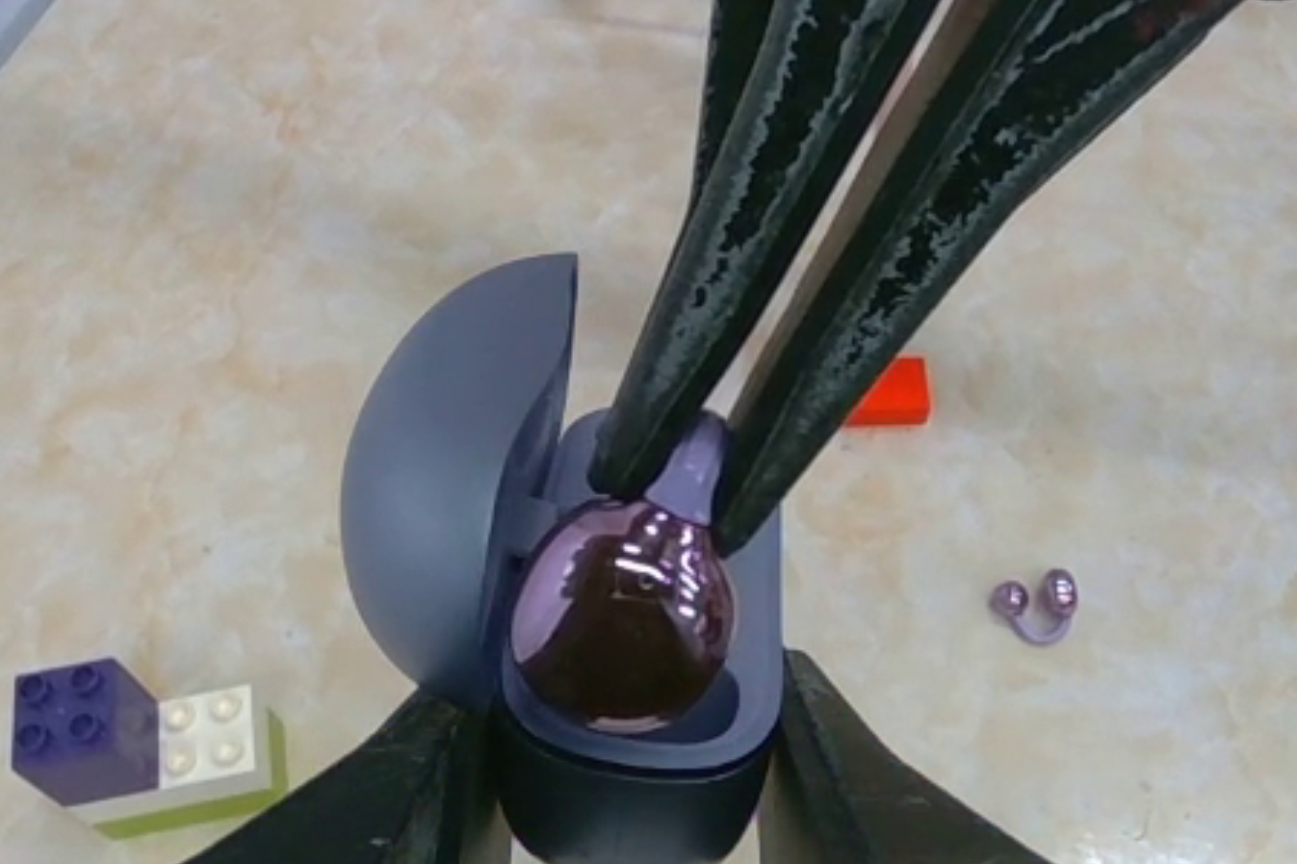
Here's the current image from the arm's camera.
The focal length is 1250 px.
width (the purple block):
0.042 m
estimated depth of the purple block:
0.381 m
